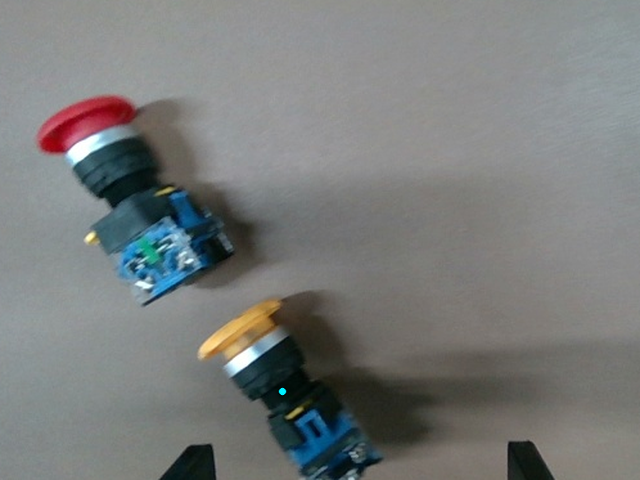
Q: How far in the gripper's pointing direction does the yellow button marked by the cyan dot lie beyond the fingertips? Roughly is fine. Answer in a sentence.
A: Ignoring sideways offset, the yellow button marked by the cyan dot is ahead of the fingertips along the tool axis by 3cm.
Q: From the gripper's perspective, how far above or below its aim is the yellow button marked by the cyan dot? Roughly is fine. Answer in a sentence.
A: The vertical component of the yellow button marked by the cyan dot's offset from the gripper axis, in the wrist image, is 1cm up.
